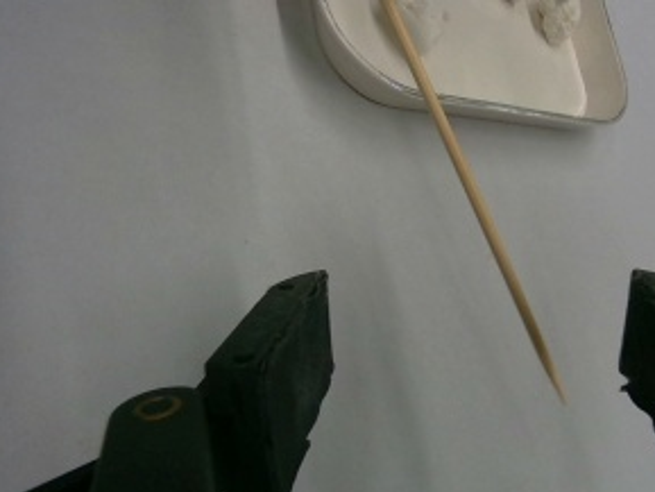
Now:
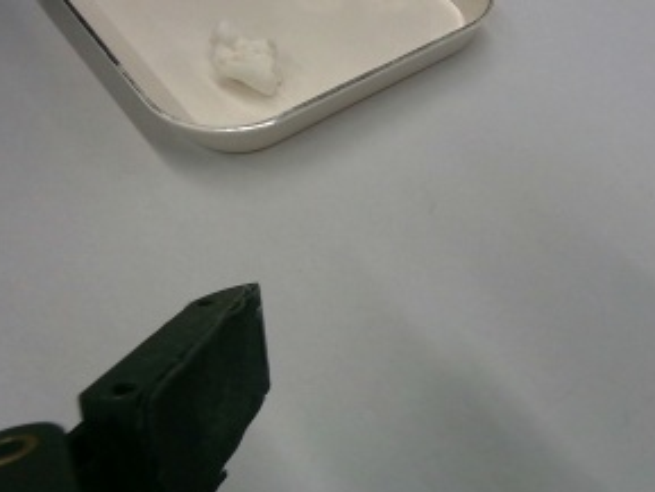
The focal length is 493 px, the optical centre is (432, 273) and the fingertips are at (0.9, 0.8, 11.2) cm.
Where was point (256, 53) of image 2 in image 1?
[431, 17]
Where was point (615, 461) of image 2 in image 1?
out of view
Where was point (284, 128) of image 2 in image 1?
[408, 101]
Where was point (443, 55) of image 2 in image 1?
[557, 127]
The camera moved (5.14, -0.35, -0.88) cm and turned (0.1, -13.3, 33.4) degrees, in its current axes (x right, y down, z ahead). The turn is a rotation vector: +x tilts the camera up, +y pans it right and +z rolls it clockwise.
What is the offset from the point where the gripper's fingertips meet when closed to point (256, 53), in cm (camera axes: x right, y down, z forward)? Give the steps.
In image 1: (431, 17)
Lens distortion: small
Corrected for the turn = (431, 17) rotated by (-0.1, 13.3, -33.4) degrees = (399, 30)
Shift in x = 399 - 256 = 143 px
Pixels from centre = 399 - 432 = -33 px
Depth = (focal length × move right - pixels from centre × move ahead) / shift = (493 × 5.14 - (-33) × (-0.88)) / 143 = (2534.02 - 29.04) / 143 = 2504.98 / 143 = 17.5 cm
Right of the camera = (x - centre x) × depth / focal length = (256 - 432) × 17.5 / 493 = -6.2 cm
Down from the camera = (y - centre y) × depth / focal length = (53 - 273) × 17.5 / 493 = -7.8 cm
Offset = (right, down, depth) - fingertips = (-6.2, -7.8, 17.5) - (0.9, 0.8, 11.2) = (-7.1, -8.6, 6.3) cm
Between the fingers? no
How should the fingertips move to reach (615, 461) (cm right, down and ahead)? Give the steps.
In image 1: out of view, so can't triangulate
Depth by eye ≈ 14.4 cm
Right of the camera = (x - centre x) × depth / focal length = (615 - 432) × 14.4 / 493 = 5.3 cm
Down from the camera = (y - centre y) × depth / focal length = (461 - 273) × 14.4 / 493 = 5.5 cm
Offset = (right, down, depth) - fingertips = (5.3, 5.5, 14.4) - (0.9, 0.8, 11.2) = (4.4, 4.7, 3.2) cm
Between the fingers? no
